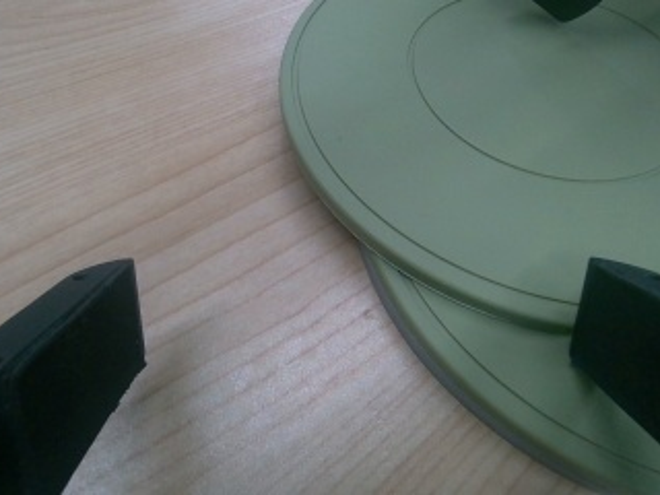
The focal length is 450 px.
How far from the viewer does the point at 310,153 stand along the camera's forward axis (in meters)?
0.121

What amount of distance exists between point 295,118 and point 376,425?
83 mm

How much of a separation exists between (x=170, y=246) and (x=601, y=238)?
105 mm

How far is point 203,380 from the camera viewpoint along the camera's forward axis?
0.105 metres

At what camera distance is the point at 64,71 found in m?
0.153

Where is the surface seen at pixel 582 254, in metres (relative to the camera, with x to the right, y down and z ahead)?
(0.053, 0.002, 0.097)

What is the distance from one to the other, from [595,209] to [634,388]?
0.043 meters

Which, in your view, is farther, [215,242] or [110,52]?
[110,52]

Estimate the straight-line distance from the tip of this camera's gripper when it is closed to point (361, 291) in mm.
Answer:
7

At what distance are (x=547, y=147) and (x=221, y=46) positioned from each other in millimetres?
117

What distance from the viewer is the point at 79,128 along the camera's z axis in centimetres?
14.0

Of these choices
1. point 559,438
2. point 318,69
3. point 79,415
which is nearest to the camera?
point 79,415

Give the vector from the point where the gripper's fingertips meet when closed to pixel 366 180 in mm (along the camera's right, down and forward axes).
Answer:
(5, -25, 3)

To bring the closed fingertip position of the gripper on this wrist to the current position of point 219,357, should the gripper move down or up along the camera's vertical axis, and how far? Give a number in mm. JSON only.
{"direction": "down", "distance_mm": 19}

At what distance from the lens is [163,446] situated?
9.7cm

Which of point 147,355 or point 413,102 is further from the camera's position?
point 413,102

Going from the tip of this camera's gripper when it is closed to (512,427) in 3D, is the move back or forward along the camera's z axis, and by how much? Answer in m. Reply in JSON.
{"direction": "back", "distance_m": 0.018}

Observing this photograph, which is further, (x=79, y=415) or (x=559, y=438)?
(x=559, y=438)

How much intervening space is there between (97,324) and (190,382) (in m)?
0.039

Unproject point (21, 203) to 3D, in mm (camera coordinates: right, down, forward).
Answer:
(-90, -13, 126)

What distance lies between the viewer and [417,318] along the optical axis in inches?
4.14

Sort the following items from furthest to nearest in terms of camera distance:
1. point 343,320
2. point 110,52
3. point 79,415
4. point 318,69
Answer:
point 110,52 → point 318,69 → point 343,320 → point 79,415

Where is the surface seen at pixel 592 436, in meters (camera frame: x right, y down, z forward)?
(0.051, 0.036, 0.088)

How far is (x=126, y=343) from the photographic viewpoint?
0.262ft

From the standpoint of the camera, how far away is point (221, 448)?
0.321 feet

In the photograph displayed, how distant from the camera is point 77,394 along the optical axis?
66 mm
